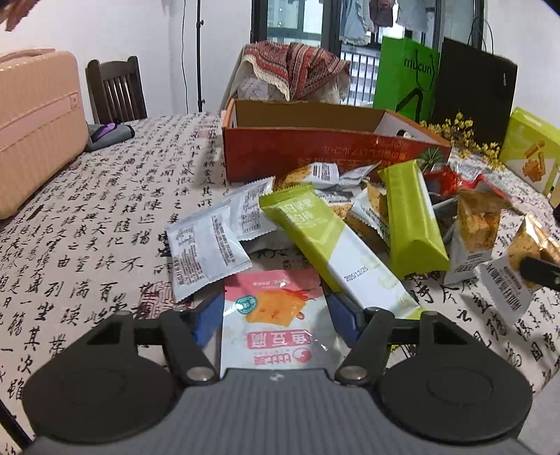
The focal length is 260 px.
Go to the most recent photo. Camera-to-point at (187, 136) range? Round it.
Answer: 0.49 metres
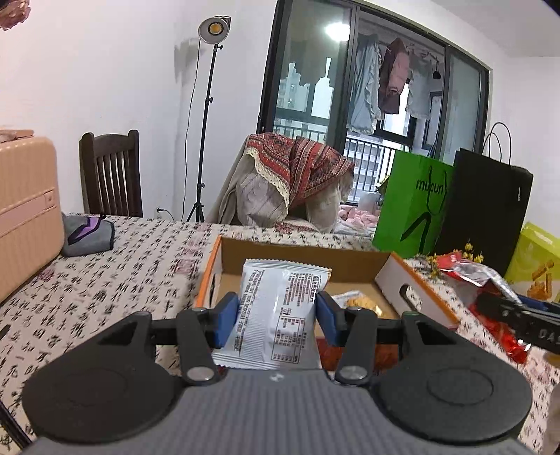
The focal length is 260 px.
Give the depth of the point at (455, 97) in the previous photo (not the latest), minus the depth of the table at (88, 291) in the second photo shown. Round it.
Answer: 0.22 metres
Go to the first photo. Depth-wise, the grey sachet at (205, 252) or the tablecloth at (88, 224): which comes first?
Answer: the grey sachet
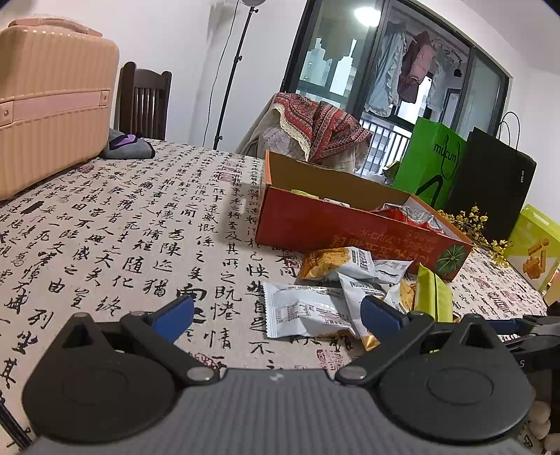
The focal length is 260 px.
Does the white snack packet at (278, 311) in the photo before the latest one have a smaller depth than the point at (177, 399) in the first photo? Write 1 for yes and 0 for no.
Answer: 0
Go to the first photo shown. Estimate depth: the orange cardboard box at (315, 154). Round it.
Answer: 0.31 metres
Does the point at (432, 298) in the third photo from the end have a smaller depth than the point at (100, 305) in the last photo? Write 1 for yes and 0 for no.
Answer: 0
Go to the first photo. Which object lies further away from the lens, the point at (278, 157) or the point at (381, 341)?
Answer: the point at (278, 157)
